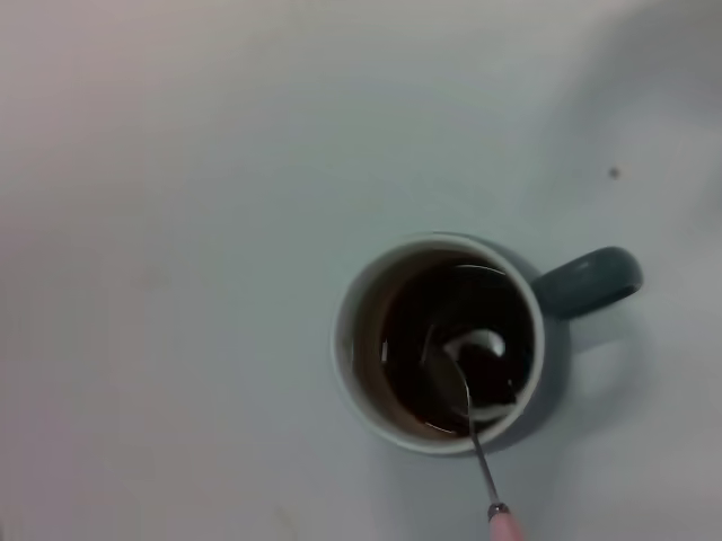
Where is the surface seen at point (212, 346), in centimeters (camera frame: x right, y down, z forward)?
(-7.7, 4.0, 37.6)

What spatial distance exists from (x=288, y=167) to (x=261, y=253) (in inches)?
1.93

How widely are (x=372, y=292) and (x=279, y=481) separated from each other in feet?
0.43

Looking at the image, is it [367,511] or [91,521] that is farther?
[91,521]

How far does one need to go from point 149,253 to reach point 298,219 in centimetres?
9.4

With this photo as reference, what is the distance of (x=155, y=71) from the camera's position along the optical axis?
410mm

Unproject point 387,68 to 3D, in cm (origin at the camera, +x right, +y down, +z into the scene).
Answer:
(1.8, -10.8, 36.1)

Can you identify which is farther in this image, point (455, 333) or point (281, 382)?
point (281, 382)

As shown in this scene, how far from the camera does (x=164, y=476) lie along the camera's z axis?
37.6 centimetres

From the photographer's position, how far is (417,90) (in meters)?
0.35

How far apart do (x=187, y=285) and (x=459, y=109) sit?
0.18 meters

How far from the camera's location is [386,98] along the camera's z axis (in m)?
0.36

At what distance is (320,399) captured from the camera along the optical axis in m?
0.35

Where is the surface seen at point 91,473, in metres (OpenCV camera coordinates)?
(-0.147, 0.113, 0.391)

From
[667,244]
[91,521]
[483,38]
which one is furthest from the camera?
[91,521]

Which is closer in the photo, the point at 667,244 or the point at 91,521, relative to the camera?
the point at 667,244

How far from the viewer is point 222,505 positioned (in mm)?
362

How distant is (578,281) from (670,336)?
8.0 cm

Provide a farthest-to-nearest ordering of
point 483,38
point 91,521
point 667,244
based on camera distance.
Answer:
point 91,521
point 483,38
point 667,244

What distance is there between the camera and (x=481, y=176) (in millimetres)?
338

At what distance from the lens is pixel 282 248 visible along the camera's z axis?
1.211ft

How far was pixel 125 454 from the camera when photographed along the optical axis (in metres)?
0.39

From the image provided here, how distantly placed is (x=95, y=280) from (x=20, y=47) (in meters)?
0.17
